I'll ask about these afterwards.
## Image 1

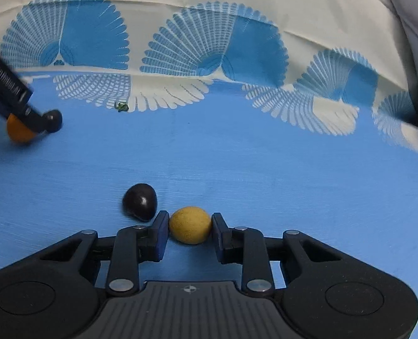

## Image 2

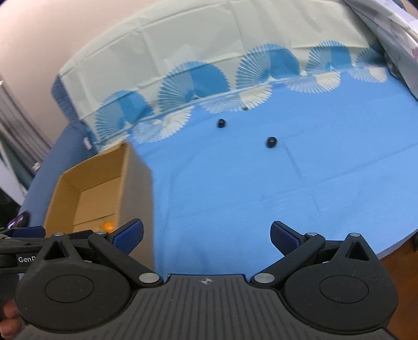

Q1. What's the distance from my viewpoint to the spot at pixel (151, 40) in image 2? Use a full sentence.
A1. The distance from the camera to the spot at pixel (151, 40) in image 2 is 55.3 cm.

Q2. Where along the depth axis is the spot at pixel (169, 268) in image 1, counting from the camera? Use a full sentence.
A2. From the lens, the spot at pixel (169, 268) in image 1 is about 13.9 cm away.

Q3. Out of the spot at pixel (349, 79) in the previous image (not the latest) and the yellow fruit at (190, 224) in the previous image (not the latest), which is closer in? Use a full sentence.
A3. Between the spot at pixel (349, 79) in the previous image (not the latest) and the yellow fruit at (190, 224) in the previous image (not the latest), the one more in the foreground is the yellow fruit at (190, 224) in the previous image (not the latest).

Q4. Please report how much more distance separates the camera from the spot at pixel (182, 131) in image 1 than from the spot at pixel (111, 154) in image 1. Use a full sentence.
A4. The depth of the spot at pixel (182, 131) in image 1 minus the depth of the spot at pixel (111, 154) in image 1 comes out to 4.9 cm.

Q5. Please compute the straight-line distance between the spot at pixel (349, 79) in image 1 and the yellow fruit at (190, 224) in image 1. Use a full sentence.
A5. The real-world distance between the spot at pixel (349, 79) in image 1 and the yellow fruit at (190, 224) in image 1 is approximately 52.0 cm.

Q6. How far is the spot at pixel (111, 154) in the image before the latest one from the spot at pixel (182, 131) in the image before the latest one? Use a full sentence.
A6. The spot at pixel (111, 154) in the image before the latest one and the spot at pixel (182, 131) in the image before the latest one are 8.5 cm apart.

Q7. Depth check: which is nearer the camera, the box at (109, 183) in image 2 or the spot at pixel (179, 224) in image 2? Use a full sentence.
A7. Of the box at (109, 183) in image 2 and the spot at pixel (179, 224) in image 2, nearest the camera position is the spot at pixel (179, 224) in image 2.

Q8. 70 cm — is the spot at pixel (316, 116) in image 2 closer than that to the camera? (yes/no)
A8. Yes.

